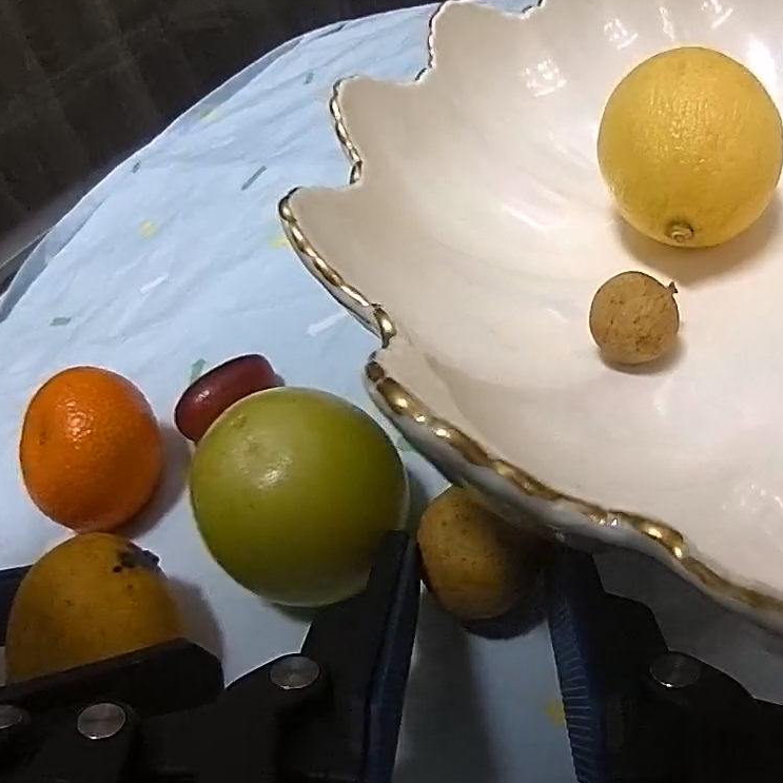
Input: If the small brown fruit @ 630,320 were set centered on the lemon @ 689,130, would some of the lemon still show around it when seen from above?
a. no
b. yes
Output: b.
Input: If you swept your eyes up from the bottom edge of the picture, which of the lemon or the small brown fruit @ 630,320 would you come to first?
a. the lemon
b. the small brown fruit
Output: b.
Input: When packing a bag, which of the small brown fruit @ 630,320 or the lemon is the less bulky item to fit in?
a. the lemon
b. the small brown fruit
Output: b.
